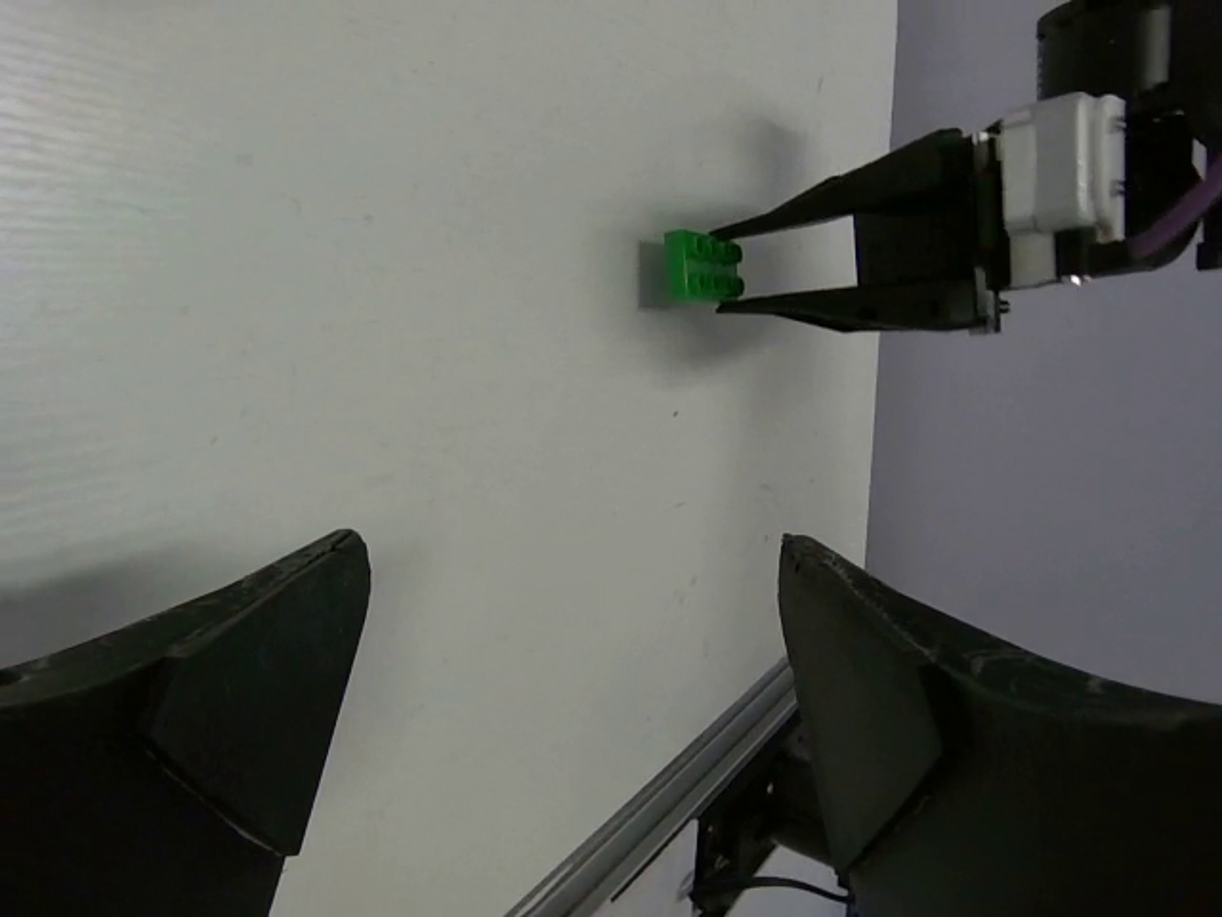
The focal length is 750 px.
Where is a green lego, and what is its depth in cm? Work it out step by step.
Pixel: (701, 262)
Endpoints: (704, 234), (704, 300)
Size in the image = 300 - 234 = 66 px
Physical size ≈ 3.0 cm
Distance from the camera = focal length · physical size / size in the image = 750 · 3.0 / 66 = 34.1 cm
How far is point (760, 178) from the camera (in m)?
0.445
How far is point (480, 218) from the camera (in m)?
0.269
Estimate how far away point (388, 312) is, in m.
0.242
